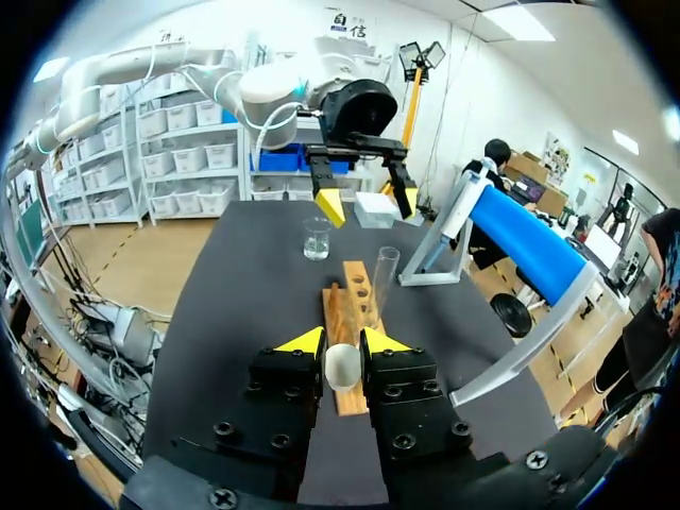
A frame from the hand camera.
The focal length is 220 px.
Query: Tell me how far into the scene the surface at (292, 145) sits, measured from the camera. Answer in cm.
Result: Around 210.0 cm.
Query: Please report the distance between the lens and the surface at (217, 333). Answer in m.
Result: Around 0.321 m.
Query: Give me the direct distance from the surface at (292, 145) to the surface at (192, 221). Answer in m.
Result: Around 1.311 m.
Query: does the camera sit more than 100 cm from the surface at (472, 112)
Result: Yes.
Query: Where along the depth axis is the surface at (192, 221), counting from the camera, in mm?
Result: Around 1926 mm.
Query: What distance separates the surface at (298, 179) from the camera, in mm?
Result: Around 2093 mm.
